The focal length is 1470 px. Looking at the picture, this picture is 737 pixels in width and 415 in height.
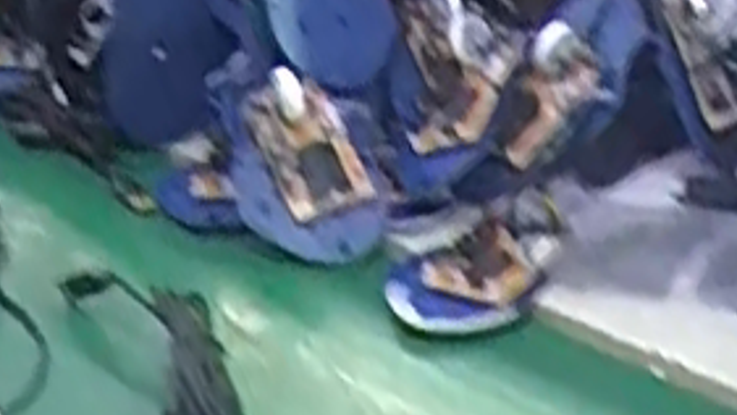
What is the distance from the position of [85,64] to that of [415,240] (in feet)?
1.185

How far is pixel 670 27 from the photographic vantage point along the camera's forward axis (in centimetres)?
88.2

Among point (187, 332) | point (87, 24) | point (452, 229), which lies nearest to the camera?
point (187, 332)

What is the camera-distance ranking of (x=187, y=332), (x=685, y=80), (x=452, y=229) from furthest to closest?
(x=685, y=80), (x=452, y=229), (x=187, y=332)

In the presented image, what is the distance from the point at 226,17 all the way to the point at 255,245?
0.619 ft

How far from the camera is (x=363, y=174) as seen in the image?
82.9 centimetres

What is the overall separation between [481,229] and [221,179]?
0.541 ft

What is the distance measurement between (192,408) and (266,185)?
0.198m

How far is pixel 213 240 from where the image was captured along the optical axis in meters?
0.833

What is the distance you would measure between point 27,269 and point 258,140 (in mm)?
166

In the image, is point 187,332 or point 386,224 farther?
point 386,224

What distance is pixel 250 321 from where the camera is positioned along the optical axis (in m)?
0.804

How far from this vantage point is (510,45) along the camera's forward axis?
865mm

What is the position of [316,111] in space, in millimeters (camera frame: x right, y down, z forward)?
(-30, -55, 842)

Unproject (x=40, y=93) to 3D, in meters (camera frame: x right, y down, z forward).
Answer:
(-0.239, -0.083, 1.070)

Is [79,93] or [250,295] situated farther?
[79,93]

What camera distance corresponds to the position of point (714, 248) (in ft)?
2.549

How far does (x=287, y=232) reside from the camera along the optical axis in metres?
0.813

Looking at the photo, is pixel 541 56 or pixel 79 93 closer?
pixel 541 56

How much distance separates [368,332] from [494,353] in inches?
3.12

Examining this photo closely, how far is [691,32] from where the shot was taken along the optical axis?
0.882 metres

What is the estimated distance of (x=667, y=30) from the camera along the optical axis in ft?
2.898

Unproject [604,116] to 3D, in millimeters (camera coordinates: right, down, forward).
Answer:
(137, -53, 857)
